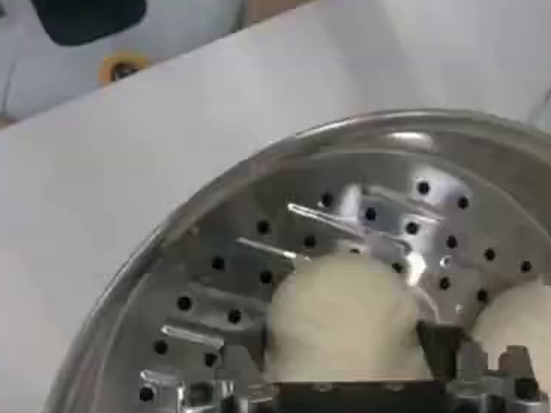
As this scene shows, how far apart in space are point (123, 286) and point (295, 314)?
6.6cm

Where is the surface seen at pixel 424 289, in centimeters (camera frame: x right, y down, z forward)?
(8.0, 4.4, 25.7)

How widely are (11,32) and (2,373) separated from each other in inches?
27.19

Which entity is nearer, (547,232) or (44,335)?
(547,232)

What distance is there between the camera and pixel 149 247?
0.168 metres

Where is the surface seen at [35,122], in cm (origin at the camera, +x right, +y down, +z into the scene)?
(-17.6, -6.1, 37.9)

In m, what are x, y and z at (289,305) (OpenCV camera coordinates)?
(0.006, 0.040, 0.199)

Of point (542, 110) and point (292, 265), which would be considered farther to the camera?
point (542, 110)

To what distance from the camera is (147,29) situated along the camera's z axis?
891 mm

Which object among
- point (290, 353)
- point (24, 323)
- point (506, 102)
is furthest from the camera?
point (506, 102)

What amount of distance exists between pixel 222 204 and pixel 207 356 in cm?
7.4

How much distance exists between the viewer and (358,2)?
42.0 cm

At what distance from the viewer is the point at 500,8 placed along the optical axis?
440mm

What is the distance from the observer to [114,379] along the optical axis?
0.755 feet

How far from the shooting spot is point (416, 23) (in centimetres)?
42.7

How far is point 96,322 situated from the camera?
0.172m

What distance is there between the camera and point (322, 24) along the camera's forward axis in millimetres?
415

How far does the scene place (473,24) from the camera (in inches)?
17.12

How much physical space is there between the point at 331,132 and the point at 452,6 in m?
0.326

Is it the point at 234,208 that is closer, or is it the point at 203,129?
the point at 234,208

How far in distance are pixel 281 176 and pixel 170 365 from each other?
4.16 inches

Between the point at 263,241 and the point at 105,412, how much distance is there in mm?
107

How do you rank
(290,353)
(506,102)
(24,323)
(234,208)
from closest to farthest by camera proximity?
(290,353) → (234,208) → (24,323) → (506,102)
